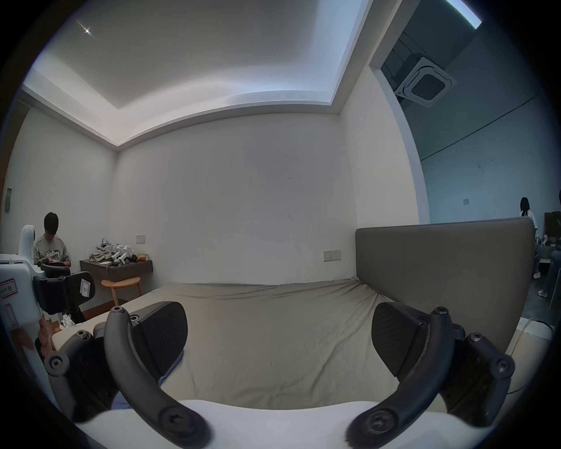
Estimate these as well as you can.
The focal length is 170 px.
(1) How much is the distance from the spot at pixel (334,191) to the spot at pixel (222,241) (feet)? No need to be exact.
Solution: About 4 ft.
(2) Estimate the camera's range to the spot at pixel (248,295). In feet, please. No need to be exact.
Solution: About 4 ft.
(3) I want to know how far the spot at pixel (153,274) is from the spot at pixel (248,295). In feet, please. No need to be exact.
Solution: About 4 ft.
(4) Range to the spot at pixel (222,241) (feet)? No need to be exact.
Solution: About 5 ft.
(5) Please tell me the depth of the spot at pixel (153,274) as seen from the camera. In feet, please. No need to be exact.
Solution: About 5 ft.
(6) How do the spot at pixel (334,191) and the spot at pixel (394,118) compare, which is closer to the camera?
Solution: The spot at pixel (394,118).
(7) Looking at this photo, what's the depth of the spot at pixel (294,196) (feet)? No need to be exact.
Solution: About 5 ft.
